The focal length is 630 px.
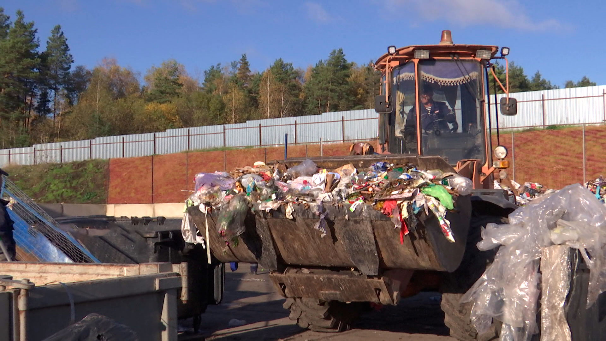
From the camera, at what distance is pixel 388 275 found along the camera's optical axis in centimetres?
530

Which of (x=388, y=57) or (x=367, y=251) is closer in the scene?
(x=367, y=251)

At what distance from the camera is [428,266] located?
4875mm

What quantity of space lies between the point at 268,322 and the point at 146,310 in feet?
15.4

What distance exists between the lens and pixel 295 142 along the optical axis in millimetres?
36250

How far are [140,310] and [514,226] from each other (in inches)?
124

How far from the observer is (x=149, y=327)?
333 centimetres

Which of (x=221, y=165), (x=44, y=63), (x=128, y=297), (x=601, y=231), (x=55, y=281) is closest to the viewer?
(x=128, y=297)

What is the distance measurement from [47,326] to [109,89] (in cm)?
7341

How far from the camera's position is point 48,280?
4102mm

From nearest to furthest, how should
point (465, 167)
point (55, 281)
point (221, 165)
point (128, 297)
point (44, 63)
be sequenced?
1. point (128, 297)
2. point (55, 281)
3. point (465, 167)
4. point (221, 165)
5. point (44, 63)

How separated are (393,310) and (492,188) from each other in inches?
94.5

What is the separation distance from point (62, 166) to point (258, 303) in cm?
3495

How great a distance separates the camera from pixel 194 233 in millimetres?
5883

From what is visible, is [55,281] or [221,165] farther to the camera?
[221,165]

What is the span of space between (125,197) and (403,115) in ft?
100

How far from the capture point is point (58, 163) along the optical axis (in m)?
42.1

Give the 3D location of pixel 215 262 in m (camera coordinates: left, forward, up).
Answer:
(1.00, 7.12, -1.05)

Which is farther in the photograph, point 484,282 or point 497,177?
point 497,177

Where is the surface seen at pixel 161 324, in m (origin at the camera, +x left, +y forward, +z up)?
(0.77, 3.40, -0.84)

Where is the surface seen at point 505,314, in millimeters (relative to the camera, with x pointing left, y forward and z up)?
(-1598, 4930, -1133)

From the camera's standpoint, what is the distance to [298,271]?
19.1ft

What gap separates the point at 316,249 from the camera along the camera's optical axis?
5355 millimetres
